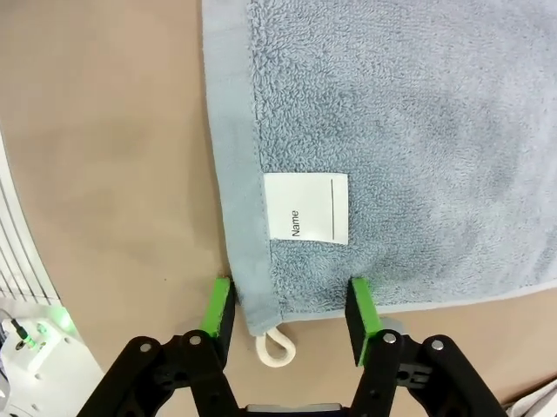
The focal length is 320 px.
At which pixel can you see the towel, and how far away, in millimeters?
[409, 122], 115 millimeters

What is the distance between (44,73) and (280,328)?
17.8 cm

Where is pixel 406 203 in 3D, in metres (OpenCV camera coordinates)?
(0.056, -0.005, 0.130)

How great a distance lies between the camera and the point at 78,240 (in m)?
0.142

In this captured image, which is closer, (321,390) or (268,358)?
(268,358)

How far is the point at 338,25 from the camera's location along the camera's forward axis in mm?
100

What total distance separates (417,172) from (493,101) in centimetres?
4.9

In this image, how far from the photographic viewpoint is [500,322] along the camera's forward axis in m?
0.167

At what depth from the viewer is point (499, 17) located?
0.091m

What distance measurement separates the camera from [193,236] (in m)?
0.140

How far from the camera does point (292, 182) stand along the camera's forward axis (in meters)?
0.127

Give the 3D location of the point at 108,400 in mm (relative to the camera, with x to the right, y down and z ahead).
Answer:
(-49, 53, 69)

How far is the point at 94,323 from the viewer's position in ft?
0.557

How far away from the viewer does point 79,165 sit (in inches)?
4.89

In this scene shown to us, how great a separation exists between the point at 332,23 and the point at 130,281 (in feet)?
0.504

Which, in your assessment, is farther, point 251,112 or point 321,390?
point 321,390

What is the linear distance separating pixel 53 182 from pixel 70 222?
0.023 metres

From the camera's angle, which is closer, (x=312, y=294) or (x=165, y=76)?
(x=165, y=76)
